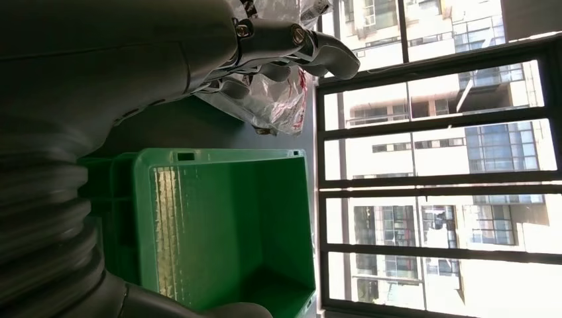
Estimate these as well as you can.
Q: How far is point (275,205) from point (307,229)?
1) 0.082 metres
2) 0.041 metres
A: 1)
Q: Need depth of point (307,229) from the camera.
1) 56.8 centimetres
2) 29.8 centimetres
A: 1)
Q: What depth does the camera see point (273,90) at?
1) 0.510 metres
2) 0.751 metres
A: 1)
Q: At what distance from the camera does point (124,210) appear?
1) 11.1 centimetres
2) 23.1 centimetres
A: 2)
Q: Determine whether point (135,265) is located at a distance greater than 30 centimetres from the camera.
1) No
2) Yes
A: 1)
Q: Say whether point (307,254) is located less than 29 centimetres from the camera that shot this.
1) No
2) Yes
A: 1)
